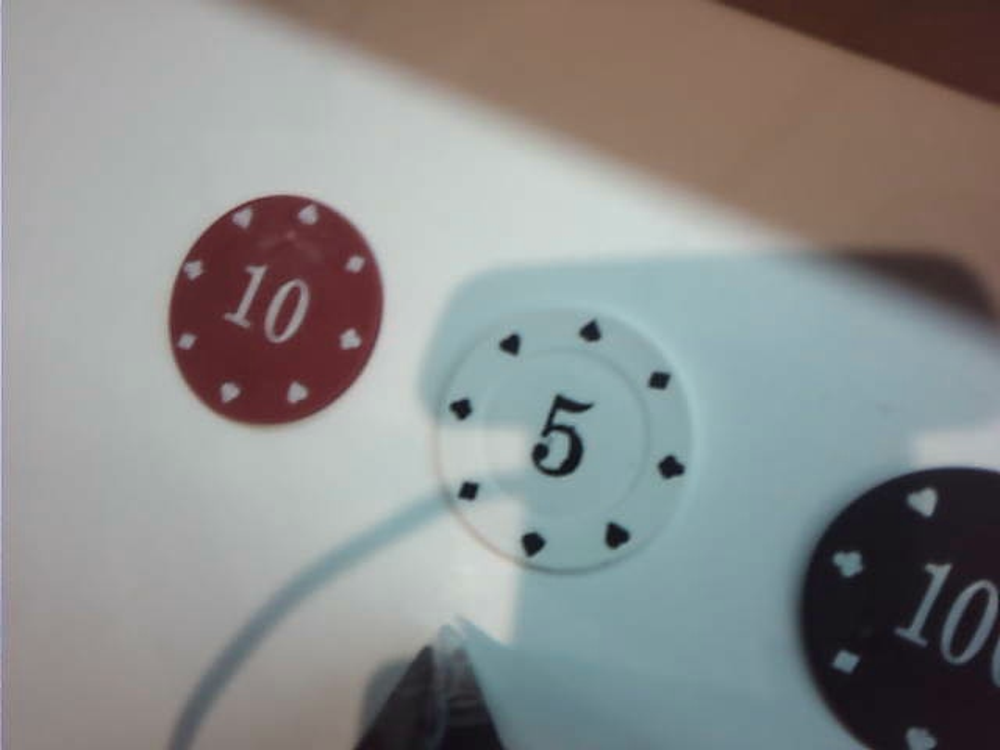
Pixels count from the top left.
For the TCP to aim directly at the rectangular box located at (750,127), the required in-plane correction is 4.4 centimetres to the right and 5.7 centimetres up.
In the gripper's forward direction, the gap from the tips to the rectangular box located at (750,127) measures 4.8 centimetres.
